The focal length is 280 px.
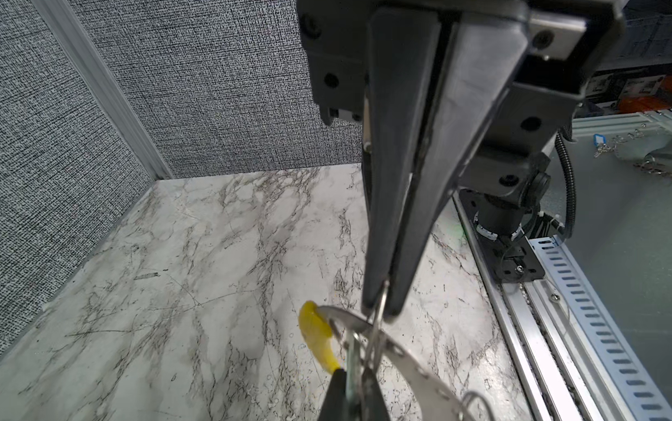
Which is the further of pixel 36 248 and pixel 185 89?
pixel 185 89

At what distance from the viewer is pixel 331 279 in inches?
16.83

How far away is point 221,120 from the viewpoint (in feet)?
2.300

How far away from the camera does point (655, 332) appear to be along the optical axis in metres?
0.298

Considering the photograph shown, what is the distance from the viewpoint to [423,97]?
76mm

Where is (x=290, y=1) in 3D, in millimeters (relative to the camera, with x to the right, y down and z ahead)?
(-83, -364, 546)

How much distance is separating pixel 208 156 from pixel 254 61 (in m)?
0.277

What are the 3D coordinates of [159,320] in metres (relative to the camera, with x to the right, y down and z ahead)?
(-0.265, 0.157, 0.422)

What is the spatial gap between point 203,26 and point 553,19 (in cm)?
66.0

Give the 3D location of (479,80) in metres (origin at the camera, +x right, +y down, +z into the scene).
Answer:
(0.039, -0.032, 0.073)

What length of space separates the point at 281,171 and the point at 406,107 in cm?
62.4

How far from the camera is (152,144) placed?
749 mm

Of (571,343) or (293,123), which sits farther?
(293,123)

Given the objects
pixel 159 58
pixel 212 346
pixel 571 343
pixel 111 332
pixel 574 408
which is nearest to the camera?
pixel 574 408

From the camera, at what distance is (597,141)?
57.6 cm

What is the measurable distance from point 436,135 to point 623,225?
557 mm

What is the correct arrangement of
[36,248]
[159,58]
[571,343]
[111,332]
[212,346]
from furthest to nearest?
[159,58] → [36,248] → [111,332] → [212,346] → [571,343]

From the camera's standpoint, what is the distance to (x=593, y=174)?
0.510m

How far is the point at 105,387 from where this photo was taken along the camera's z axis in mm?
361

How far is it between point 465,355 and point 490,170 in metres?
0.282

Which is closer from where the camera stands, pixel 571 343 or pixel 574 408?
pixel 574 408

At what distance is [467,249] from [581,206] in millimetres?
229

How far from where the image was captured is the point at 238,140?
2.394 feet
